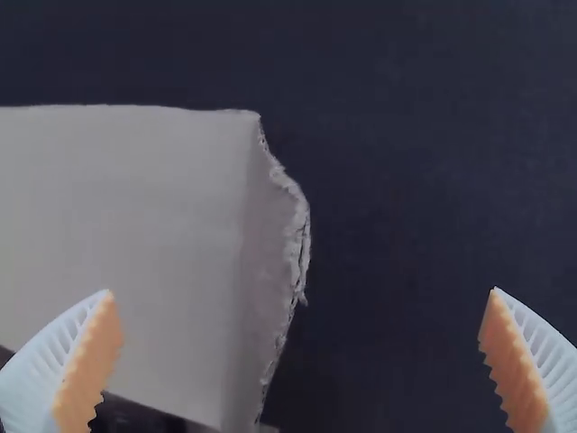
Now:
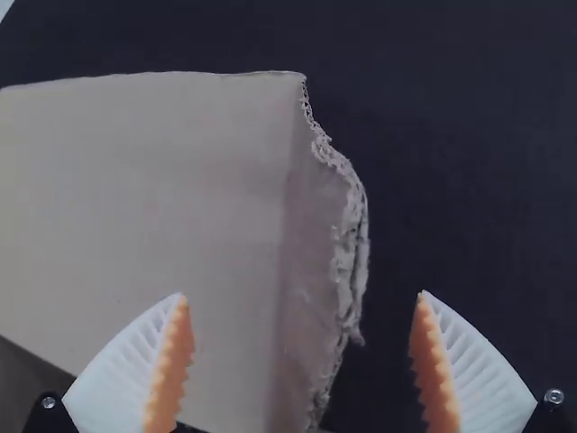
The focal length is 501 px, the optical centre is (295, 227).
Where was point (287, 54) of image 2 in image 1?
[235, 92]
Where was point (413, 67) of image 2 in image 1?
[347, 106]
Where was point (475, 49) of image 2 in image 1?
[405, 89]
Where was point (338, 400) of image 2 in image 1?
[279, 397]
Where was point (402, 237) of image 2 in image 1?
[333, 256]
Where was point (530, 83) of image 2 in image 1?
[454, 120]
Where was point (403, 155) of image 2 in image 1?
[335, 185]
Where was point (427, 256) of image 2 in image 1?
[355, 272]
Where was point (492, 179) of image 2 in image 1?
[415, 206]
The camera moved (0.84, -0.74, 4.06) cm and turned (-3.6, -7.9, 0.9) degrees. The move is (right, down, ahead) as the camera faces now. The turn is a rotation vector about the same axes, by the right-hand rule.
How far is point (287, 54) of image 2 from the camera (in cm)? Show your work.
Same point in image 1: (235, 92)
Lens distortion: too large to triangulate
Estimated depth ≈ 33.3 cm
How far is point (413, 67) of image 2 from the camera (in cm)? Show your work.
Same point in image 1: (347, 106)
Lens distortion: too large to triangulate
Estimated depth ≈ 30.0 cm
